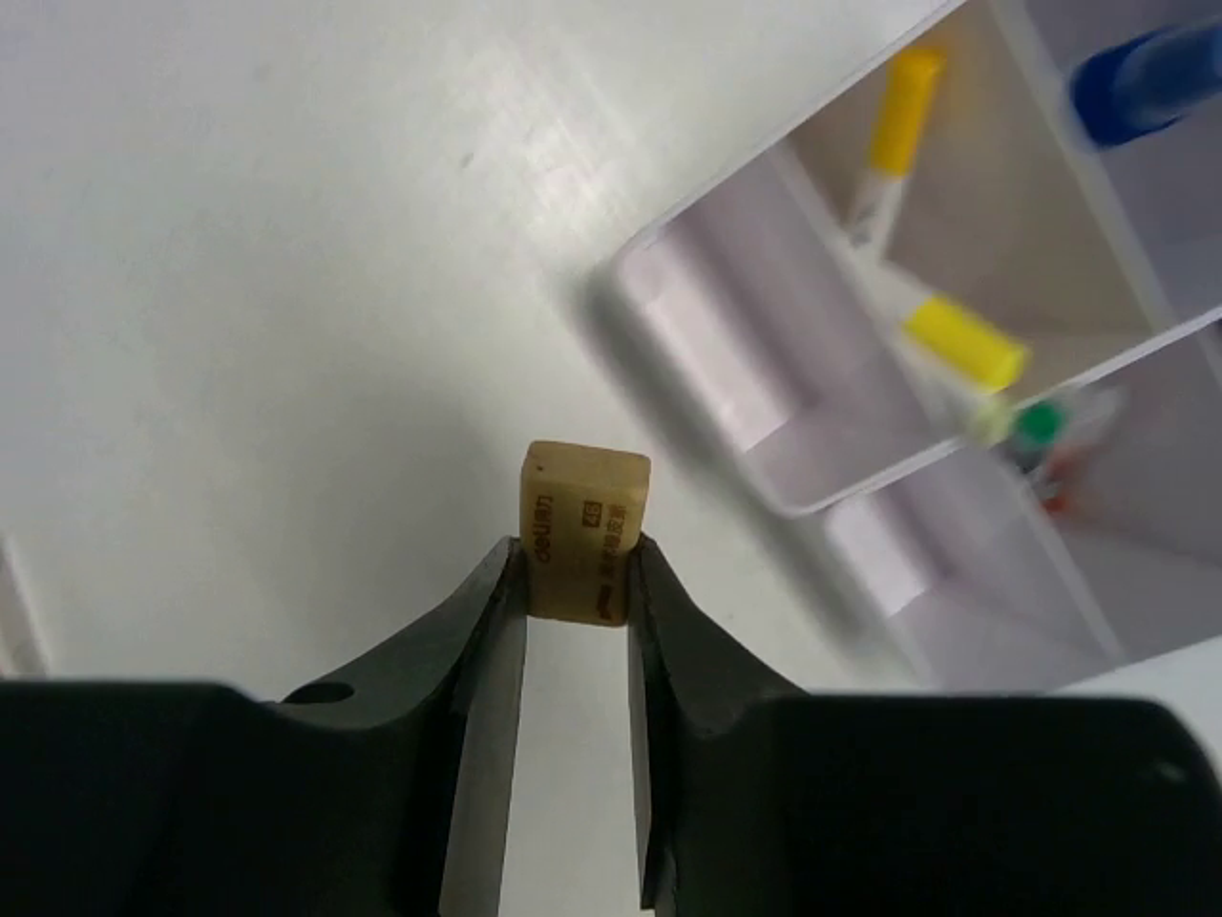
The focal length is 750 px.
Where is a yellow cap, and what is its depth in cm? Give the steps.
Pixel: (913, 71)
Edges: (883, 103), (927, 117)
Apparent size = sqrt((927 - 883)^2 + (117 - 103)^2) = 46 px
Real size: about 1.2 cm
Depth = focal length * real size / apparent size = 750 * 1.2 / 46 = 19.6 cm
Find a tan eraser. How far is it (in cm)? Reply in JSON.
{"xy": [583, 491], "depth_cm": 13.6}
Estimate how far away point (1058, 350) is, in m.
0.203
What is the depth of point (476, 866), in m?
0.091
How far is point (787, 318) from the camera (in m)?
0.268
